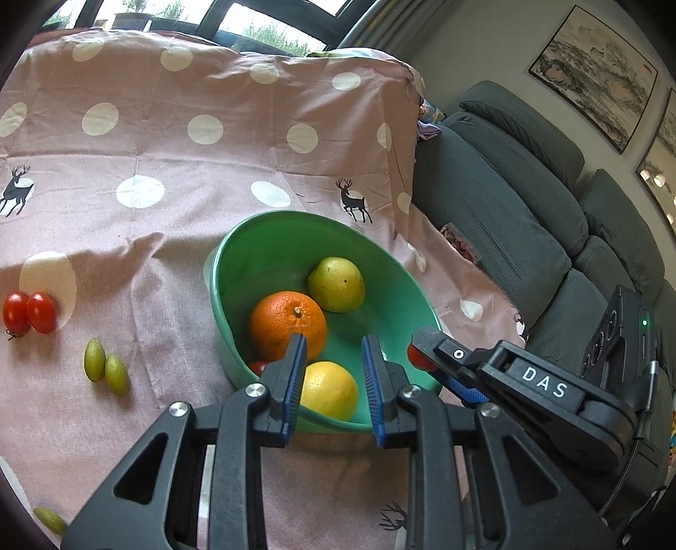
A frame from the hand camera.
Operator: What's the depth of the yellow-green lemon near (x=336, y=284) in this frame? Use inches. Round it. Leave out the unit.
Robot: 9
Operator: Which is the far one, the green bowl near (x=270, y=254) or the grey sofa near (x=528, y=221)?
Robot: grey sofa
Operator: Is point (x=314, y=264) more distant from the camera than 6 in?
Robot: Yes.
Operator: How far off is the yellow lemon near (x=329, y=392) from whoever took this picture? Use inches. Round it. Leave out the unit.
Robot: 6
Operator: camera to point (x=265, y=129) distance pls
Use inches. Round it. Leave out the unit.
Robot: 16
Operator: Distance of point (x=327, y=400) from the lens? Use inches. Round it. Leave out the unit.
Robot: 6
